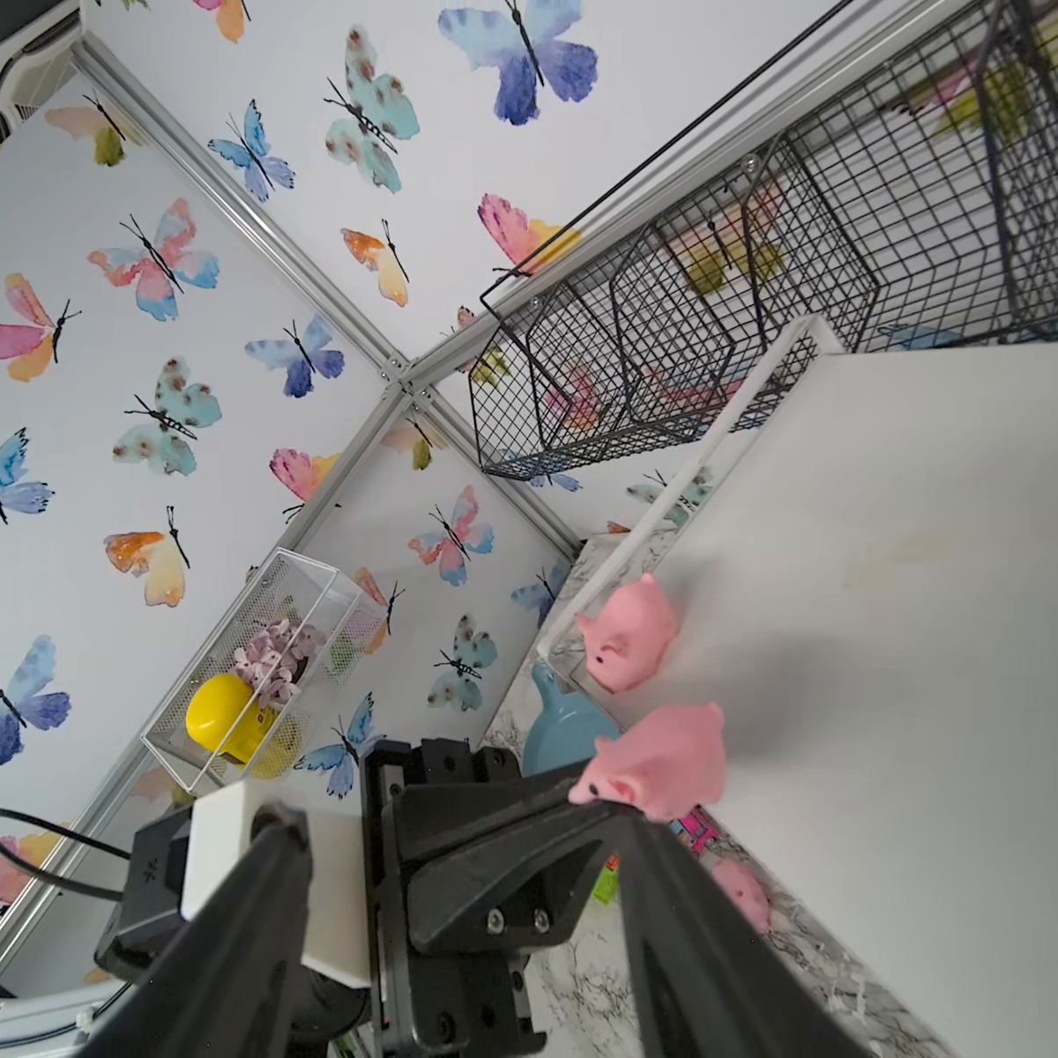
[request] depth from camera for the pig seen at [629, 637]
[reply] Roughly 24.9 cm.
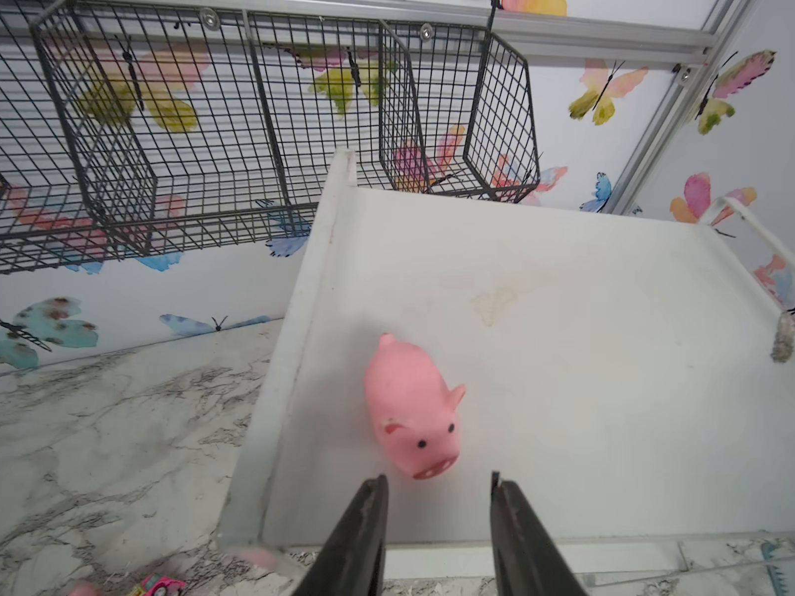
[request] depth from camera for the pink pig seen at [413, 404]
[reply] Roughly 11.2 cm.
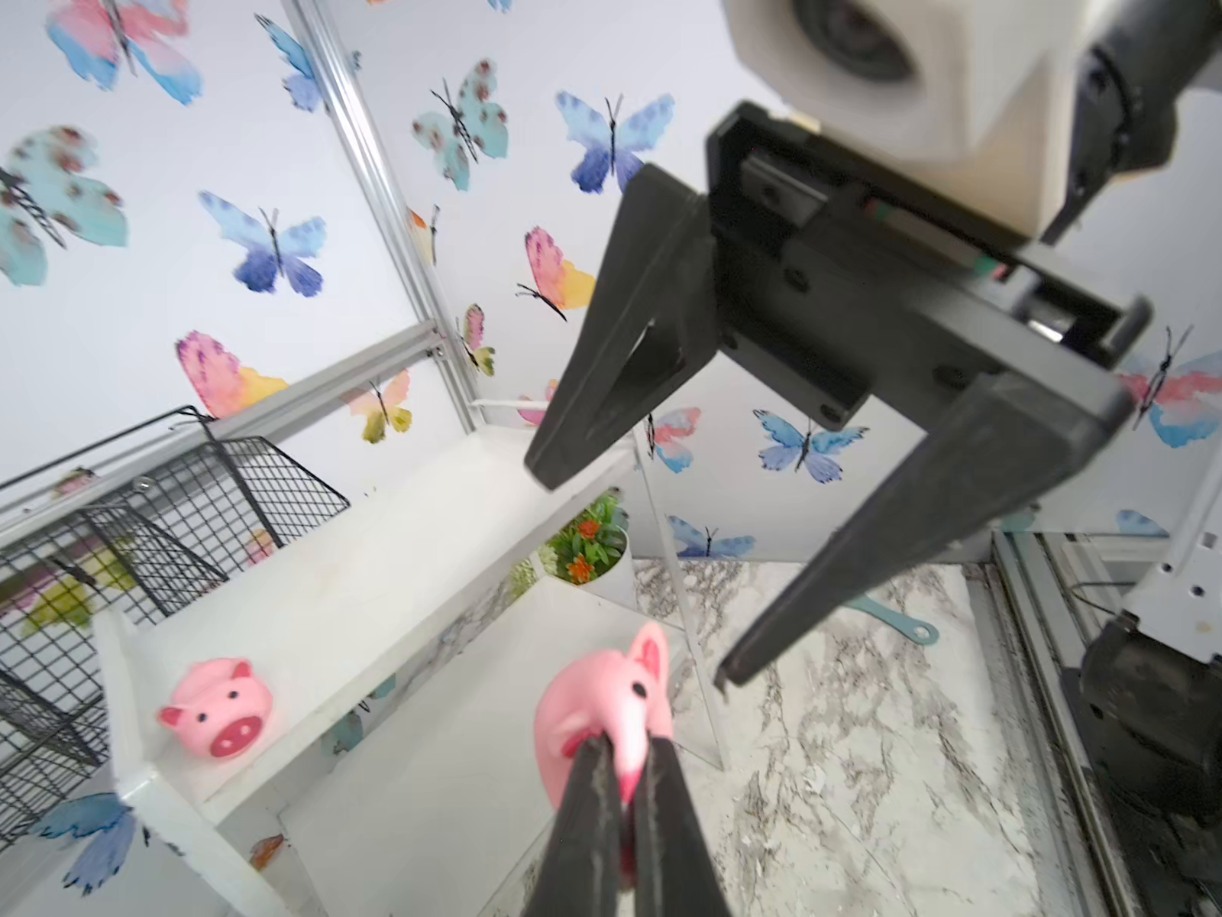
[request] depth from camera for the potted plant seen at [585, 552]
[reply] Roughly 62.2 cm.
